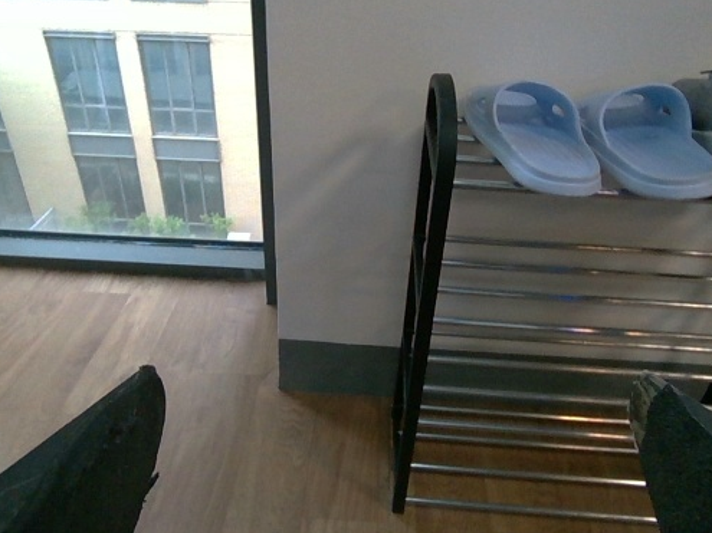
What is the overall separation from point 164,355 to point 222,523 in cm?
38.4

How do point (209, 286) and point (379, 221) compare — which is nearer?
point (379, 221)

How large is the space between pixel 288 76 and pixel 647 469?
0.64 m

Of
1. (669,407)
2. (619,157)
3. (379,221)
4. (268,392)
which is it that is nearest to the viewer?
(669,407)

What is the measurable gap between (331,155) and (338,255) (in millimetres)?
141

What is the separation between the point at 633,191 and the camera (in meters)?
0.51

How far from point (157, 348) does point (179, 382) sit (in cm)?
11.3

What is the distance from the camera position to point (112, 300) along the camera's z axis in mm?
1200

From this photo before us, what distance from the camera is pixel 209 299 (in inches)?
47.85

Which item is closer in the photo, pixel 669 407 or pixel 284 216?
pixel 669 407

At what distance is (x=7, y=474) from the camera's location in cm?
7.0

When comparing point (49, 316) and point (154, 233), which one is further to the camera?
point (154, 233)

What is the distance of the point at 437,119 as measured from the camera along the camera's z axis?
51.0 centimetres

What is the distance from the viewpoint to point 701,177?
0.49 meters

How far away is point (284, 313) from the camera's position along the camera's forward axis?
84.4 centimetres

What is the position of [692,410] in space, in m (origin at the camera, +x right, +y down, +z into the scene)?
(0.050, 0.021, 0.086)

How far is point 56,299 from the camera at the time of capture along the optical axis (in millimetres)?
1192

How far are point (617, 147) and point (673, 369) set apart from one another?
478 millimetres

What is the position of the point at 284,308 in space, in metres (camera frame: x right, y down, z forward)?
(-0.105, 0.061, 0.837)

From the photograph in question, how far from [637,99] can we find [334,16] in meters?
0.32

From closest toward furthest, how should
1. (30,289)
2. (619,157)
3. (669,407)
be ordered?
1. (669,407)
2. (619,157)
3. (30,289)

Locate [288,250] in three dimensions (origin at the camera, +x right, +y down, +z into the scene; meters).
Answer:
(-0.093, -0.022, 0.789)

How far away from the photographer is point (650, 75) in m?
0.63
